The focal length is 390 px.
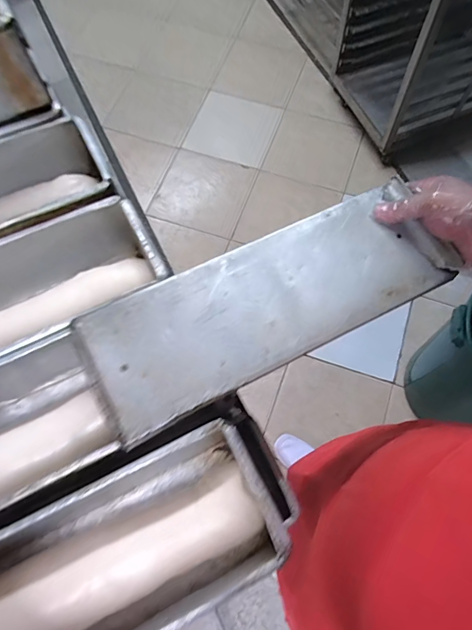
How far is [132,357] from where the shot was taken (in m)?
0.375

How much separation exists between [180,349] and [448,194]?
0.984 feet

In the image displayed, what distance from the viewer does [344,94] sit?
2112 millimetres

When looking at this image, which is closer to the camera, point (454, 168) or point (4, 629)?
point (4, 629)

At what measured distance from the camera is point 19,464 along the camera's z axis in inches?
15.90

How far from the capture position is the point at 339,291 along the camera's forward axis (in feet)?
1.304

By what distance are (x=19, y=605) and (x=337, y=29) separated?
8.916 feet

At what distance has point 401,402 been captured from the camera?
1438mm

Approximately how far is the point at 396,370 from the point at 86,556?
4.528 feet

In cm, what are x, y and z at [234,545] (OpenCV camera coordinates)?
(-0.1, 22.3, 36.7)

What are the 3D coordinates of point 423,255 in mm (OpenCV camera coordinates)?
(200, -62, 414)

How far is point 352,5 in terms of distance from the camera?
6.134 feet

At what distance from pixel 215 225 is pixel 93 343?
1.514 m

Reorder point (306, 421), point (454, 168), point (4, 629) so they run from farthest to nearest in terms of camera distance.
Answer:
point (454, 168), point (306, 421), point (4, 629)

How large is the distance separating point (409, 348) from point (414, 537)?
141.0cm

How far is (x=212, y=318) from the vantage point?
387mm

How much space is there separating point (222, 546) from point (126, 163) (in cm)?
204.4

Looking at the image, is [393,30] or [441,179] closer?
[441,179]

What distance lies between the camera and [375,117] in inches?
77.20

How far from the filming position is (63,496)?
33.7 cm

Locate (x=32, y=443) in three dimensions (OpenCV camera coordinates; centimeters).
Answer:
(-20.9, 13.4, 41.3)

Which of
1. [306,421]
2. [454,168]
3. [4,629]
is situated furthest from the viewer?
[454,168]

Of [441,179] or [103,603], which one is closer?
[103,603]
